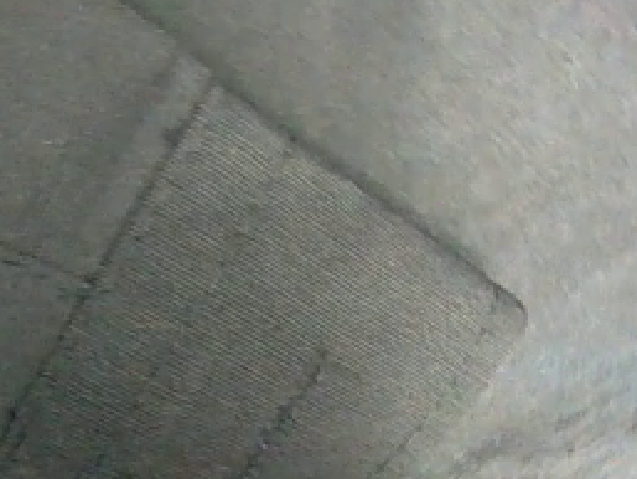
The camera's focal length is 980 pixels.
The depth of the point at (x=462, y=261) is 138 mm.
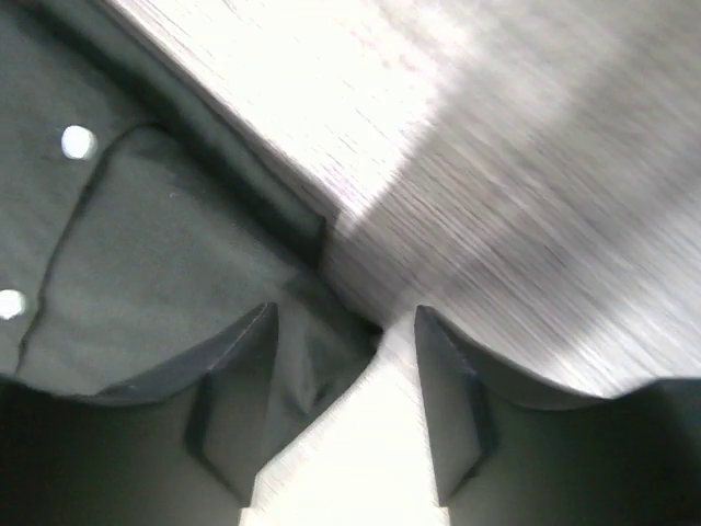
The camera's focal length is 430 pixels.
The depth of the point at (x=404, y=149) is 149 mm.
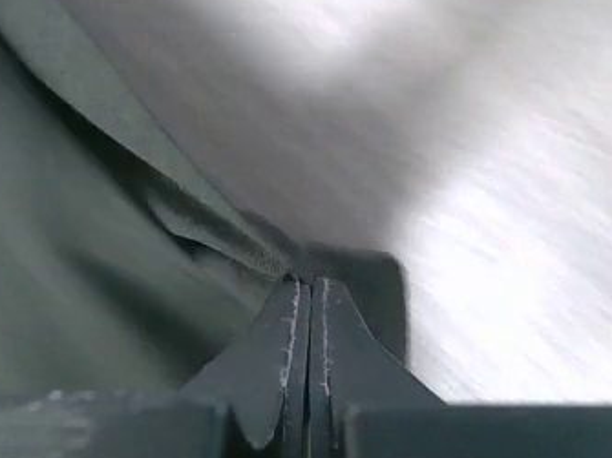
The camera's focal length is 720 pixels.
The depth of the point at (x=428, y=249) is 227 mm.
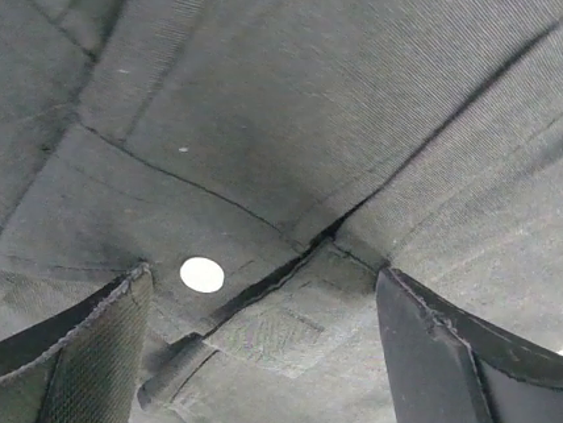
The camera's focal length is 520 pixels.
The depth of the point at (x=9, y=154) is 115 mm.
